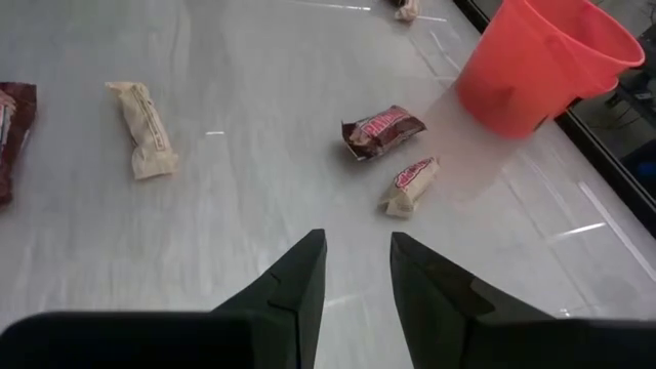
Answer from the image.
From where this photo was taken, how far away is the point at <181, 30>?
30.3cm

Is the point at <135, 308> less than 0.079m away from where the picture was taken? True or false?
false

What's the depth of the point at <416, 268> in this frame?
8.2cm

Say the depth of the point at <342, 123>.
27.1cm

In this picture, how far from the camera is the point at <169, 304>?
17.7cm

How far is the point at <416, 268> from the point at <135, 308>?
15.7cm

